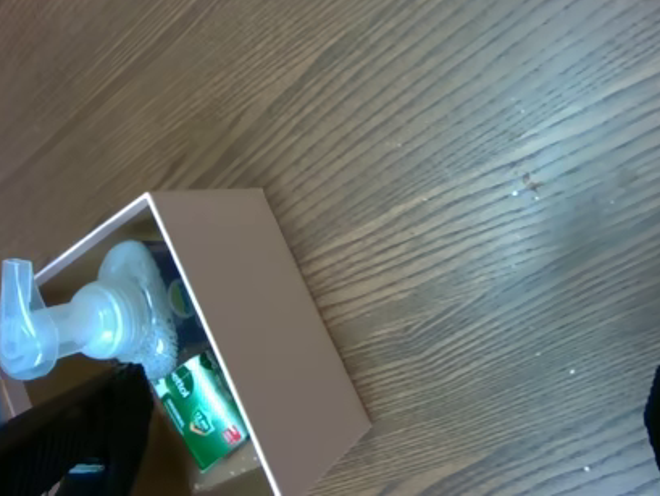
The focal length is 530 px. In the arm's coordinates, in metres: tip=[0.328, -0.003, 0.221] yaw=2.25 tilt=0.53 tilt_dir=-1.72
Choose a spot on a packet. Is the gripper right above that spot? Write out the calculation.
Packet: at (202, 407)
Spot straight below the gripper: (538, 246)
Gap right in the image ≈ -0.235 m
Gap up in the image ≈ -0.130 m
Image right, in the arm's axes = (cos(yaw), sin(yaw)) = (cos(2.25), sin(2.25)) = (-0.628, 0.778)
Image up, in the arm's axes = (-sin(yaw), cos(yaw)) = (-0.778, -0.628)
Move = gap right × image right + gap up × image up = -0.235 × (-0.628, 0.778) + (-0.130) × (-0.778, -0.628) = (0.249, -0.101) m
Goal = tip + move = (0.328, -0.003) + (0.249, -0.101) = (0.577, -0.104) m
Length of the move = √(0.249² + (-0.101)²) = 0.269 m
Lined up (within 0.02 m)? 0.269 ≥ 0.02, so no
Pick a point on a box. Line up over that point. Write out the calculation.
Box: at (284, 333)
Spot straight below the gripper: (538, 246)
Gap right in the image ≈ -0.148 m
Gap up in the image ≈ -0.057 m
Image right, in the arm's axes = (cos(yaw), sin(yaw)) = (cos(2.25), sin(2.25)) = (-0.628, 0.778)
Image up, in the arm's axes = (-sin(yaw), cos(yaw)) = (-0.778, -0.628)
Move = gap right × image right + gap up × image up = -0.148 × (-0.628, 0.778) + (-0.057) × (-0.778, -0.628) = (0.137, -0.079) m
Goal = tip + move = (0.328, -0.003) + (0.137, -0.079) = (0.465, -0.082) m
Length of the move = √(0.137² + (-0.079)²) = 0.158 m
Already lined up (within 0.02 m)? 0.158 ≥ 0.02, so no
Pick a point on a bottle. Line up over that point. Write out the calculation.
Bottle: at (91, 327)
Spot straight below the gripper: (538, 246)
Gap right in the image ≈ -0.212 m
Gap up in the image ≈ -0.040 m
Image right, in the arm's axes = (cos(yaw), sin(yaw)) = (cos(2.25), sin(2.25)) = (-0.628, 0.778)
Image up, in the arm's axes = (-sin(yaw), cos(yaw)) = (-0.778, -0.628)
Move = gap right × image right + gap up × image up = -0.212 × (-0.628, 0.778) + (-0.040) × (-0.778, -0.628) = (0.164, -0.140) m
Goal = tip + move = (0.328, -0.003) + (0.164, -0.140) = (0.492, -0.143) m
Length of the move = √(0.164² + (-0.140)²) = 0.216 m
Already lined up (within 0.02 m)? 0.216 ≥ 0.02, so no
